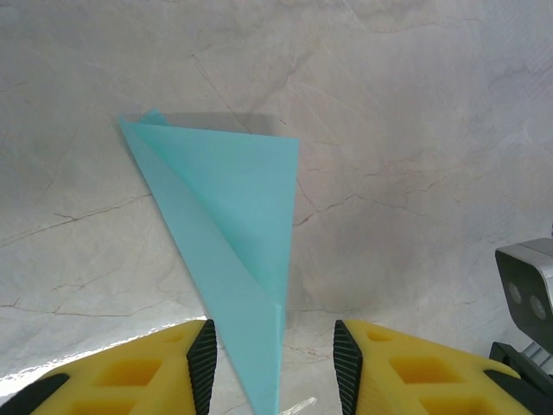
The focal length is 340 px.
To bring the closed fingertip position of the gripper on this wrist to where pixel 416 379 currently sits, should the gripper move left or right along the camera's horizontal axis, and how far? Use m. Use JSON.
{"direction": "right", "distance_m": 0.029}

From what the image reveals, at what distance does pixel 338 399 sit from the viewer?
0.815 ft

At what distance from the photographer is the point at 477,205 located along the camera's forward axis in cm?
34.0

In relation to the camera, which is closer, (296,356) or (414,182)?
(296,356)

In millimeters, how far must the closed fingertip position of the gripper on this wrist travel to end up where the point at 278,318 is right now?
120

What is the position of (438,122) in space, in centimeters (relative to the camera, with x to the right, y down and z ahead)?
(14.1, -7.3, 28.5)

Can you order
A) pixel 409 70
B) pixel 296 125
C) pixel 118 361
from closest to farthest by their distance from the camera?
1. pixel 118 361
2. pixel 296 125
3. pixel 409 70

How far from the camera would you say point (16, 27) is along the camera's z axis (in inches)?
4.88

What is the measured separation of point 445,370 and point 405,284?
0.772 feet

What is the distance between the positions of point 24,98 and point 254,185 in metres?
0.108

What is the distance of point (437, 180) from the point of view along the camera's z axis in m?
0.294

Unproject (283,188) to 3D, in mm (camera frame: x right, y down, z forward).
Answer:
(7, -12, 201)

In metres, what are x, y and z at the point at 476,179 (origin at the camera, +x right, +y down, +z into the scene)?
(0.203, -0.029, 0.333)

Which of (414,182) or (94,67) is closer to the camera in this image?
(94,67)

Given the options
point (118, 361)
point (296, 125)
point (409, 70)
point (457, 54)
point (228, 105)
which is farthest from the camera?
point (457, 54)

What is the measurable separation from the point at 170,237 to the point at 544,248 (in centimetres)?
17.0

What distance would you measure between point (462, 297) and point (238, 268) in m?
0.269

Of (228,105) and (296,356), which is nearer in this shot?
(228,105)

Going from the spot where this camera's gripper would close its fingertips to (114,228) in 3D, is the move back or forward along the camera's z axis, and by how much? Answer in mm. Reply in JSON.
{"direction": "forward", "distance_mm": 58}

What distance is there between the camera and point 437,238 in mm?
304

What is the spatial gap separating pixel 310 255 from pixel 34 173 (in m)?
0.153

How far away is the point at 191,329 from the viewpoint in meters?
0.081

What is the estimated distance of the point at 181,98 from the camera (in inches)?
6.34

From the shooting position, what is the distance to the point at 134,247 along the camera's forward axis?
156 mm

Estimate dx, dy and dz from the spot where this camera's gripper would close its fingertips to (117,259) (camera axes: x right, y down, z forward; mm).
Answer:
(-71, -12, 60)

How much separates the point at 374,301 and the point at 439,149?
0.142 meters

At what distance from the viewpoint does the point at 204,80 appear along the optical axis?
6.55 inches
